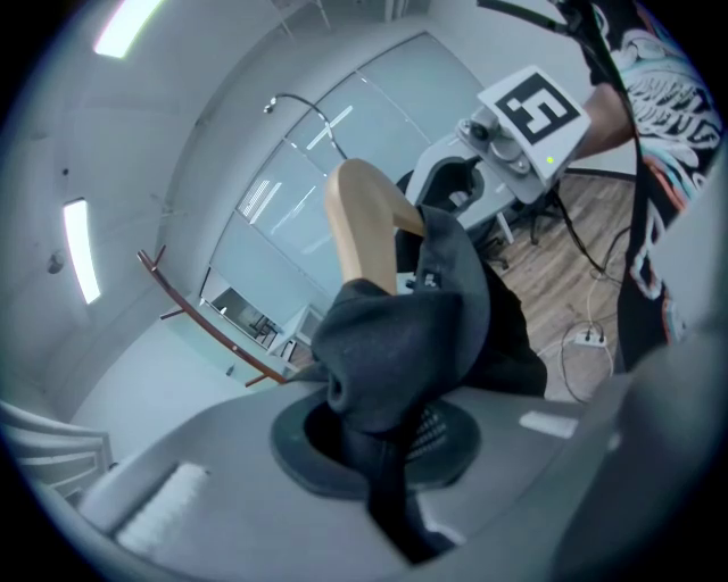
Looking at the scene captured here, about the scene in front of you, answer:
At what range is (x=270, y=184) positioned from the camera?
174.5 cm

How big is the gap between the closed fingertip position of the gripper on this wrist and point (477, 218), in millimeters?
159

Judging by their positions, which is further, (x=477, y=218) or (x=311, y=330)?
(x=311, y=330)

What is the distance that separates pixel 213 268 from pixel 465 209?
3.38m

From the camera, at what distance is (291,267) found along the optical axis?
7.461 ft

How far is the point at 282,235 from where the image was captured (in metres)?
2.06

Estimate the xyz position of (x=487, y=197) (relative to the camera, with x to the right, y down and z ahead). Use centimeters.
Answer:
(11.6, -8.7, 13.4)

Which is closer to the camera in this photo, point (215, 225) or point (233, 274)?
point (215, 225)

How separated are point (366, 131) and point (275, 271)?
83.67 inches

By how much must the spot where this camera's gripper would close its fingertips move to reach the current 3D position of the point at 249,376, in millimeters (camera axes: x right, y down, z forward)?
(-2120, 1578, 2439)

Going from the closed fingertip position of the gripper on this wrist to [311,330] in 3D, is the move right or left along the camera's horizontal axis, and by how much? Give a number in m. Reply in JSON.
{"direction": "left", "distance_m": 0.855}

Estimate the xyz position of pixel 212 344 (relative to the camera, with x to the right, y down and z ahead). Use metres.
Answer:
(-2.698, 1.017, 2.321)

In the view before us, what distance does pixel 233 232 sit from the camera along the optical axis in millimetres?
2007

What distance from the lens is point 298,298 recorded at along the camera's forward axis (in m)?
2.52

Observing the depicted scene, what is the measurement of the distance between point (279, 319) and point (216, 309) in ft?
4.71

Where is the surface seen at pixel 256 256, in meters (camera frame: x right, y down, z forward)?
(-1.567, -0.440, 2.188)

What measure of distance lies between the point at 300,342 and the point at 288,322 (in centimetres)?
49.7

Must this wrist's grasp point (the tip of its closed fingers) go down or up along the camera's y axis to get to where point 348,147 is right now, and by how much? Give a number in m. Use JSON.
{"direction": "up", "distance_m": 1.584}

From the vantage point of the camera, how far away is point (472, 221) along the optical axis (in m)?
0.15

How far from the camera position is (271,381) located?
282.2cm

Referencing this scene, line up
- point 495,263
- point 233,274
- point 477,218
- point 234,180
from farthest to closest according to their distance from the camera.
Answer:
point 233,274
point 234,180
point 495,263
point 477,218

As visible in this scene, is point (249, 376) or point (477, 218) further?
point (249, 376)

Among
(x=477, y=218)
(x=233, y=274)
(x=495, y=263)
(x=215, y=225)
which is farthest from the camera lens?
(x=233, y=274)

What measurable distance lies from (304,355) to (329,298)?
170.3cm

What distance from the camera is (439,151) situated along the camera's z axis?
0.15m

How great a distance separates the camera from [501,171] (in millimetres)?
118

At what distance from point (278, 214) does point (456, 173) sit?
2.29 metres
